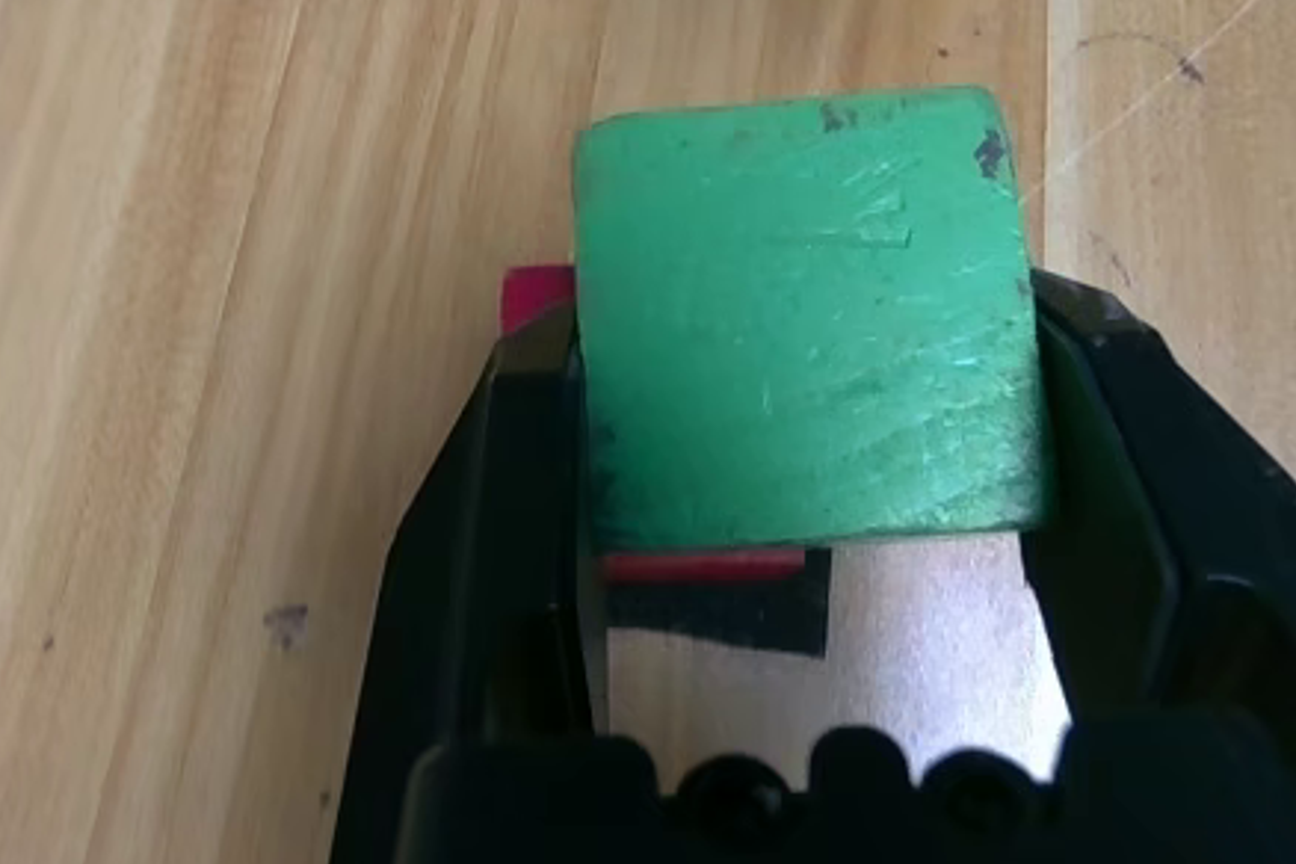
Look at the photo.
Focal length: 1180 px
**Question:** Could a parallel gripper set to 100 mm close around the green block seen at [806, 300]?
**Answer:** Yes.

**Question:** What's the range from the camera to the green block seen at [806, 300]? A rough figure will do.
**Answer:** 11 cm.

